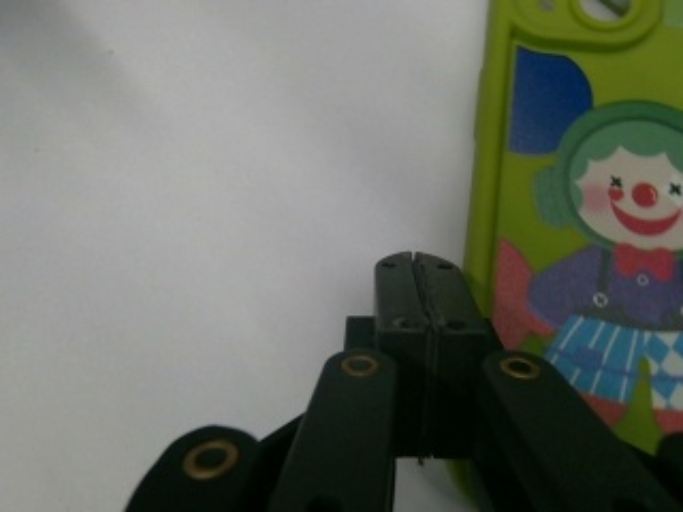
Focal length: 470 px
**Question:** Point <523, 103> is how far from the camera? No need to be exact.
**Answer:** 110 millimeters

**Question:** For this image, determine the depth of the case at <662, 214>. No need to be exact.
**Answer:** 100 millimeters

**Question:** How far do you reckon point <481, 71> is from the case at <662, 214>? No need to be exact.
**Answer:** 59 millimeters

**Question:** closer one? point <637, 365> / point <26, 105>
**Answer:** point <637, 365>

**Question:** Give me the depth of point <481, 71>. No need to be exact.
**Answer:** 125 millimeters

